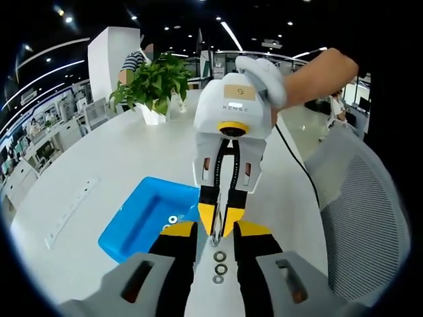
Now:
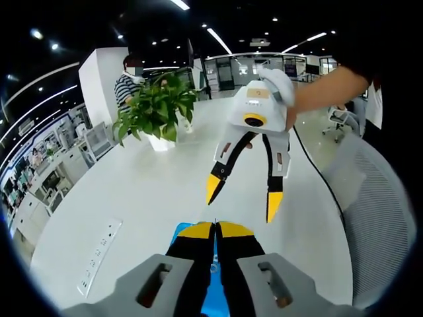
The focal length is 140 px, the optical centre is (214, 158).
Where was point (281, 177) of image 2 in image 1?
moved
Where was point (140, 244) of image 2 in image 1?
[109, 199]
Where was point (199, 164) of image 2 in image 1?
[183, 138]
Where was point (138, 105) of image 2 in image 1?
[137, 78]
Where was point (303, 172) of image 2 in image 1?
[284, 158]
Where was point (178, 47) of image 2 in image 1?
[190, 36]
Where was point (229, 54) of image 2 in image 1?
[240, 51]
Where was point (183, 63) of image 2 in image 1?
[193, 52]
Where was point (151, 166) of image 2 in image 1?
[139, 136]
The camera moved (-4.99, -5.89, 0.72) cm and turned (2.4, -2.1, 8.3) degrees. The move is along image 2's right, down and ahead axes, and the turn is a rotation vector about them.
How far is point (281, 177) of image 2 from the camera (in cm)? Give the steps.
Match in image 1: it moved, so can't triangulate
Estimated depth ≈ 18.0 cm
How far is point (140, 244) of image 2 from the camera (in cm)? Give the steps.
Match in image 1: (109, 199)
Lens distortion: too large to triangulate
Estimated depth ≈ 25.3 cm
